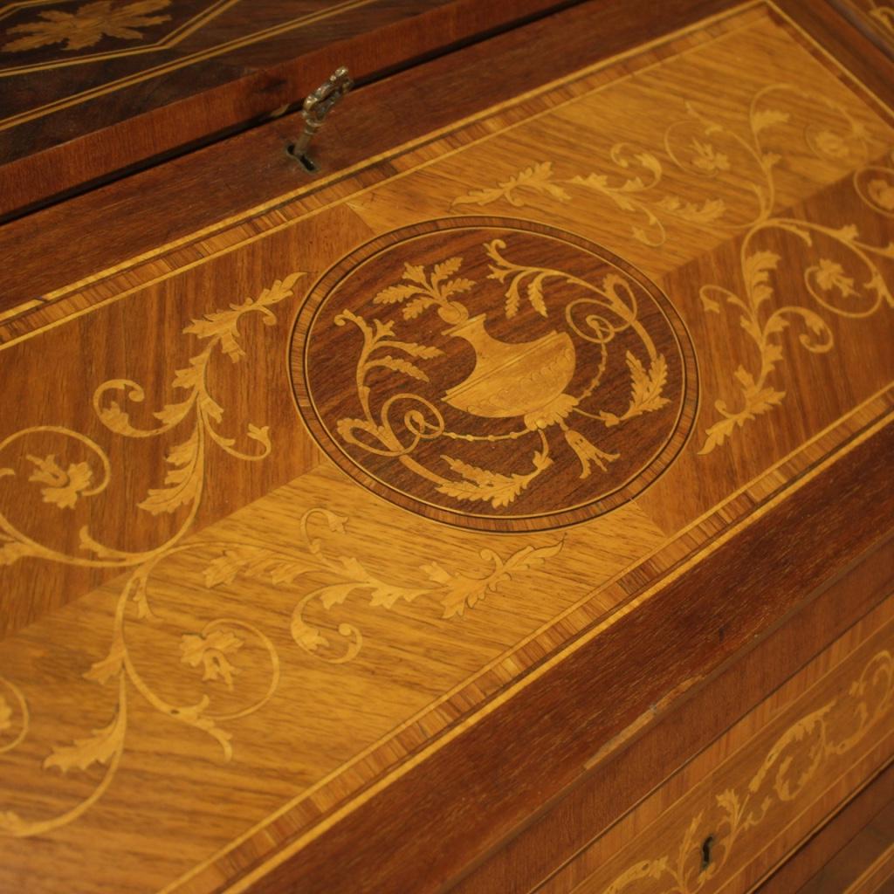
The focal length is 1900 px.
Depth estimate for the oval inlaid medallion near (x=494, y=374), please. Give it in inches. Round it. 39 in
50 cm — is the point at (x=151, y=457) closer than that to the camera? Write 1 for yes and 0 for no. 0
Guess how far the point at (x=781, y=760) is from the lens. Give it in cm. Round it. 103 cm
